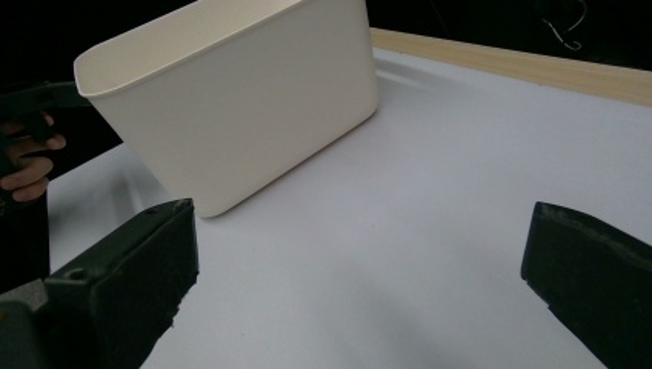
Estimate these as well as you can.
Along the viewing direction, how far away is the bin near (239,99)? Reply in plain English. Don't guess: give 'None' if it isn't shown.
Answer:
I'd say 27 cm.
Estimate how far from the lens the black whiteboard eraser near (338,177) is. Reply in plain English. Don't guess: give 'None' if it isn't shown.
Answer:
None
